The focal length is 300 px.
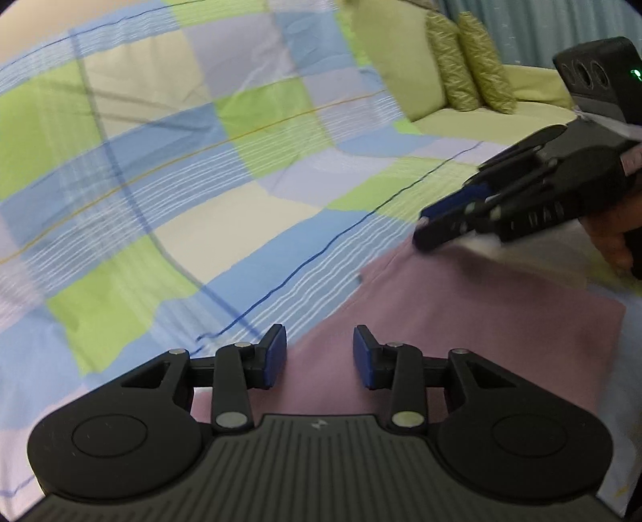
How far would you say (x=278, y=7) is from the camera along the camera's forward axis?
405 millimetres

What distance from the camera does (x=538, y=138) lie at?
0.545 feet

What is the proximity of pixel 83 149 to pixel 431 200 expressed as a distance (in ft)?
1.41

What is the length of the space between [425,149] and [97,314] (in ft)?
1.69

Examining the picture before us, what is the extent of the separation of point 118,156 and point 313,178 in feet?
0.93

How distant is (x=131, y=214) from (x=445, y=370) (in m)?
0.39

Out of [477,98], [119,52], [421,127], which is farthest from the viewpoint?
[477,98]

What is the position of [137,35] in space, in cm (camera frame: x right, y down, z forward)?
(-27.1, -33.5, 28.6)

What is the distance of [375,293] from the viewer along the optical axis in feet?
0.64

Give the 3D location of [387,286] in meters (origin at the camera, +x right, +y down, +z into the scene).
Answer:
(0.044, 0.016, 0.195)

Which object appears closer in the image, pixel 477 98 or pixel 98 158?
pixel 98 158

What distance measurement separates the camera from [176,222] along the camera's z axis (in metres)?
0.36

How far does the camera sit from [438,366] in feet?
0.30

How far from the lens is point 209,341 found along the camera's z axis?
0.694 ft

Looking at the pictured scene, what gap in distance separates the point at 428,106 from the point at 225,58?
2.064 ft

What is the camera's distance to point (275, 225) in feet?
1.14

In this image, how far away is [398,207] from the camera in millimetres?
302

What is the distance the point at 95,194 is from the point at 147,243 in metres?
0.10

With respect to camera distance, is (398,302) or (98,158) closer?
(398,302)

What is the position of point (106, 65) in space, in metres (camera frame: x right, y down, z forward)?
(-0.295, -0.271, 0.266)

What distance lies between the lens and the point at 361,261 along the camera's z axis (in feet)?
0.80

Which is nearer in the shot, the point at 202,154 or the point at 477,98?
the point at 202,154

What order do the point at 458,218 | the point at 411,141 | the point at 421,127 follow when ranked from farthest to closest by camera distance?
the point at 421,127 > the point at 411,141 > the point at 458,218
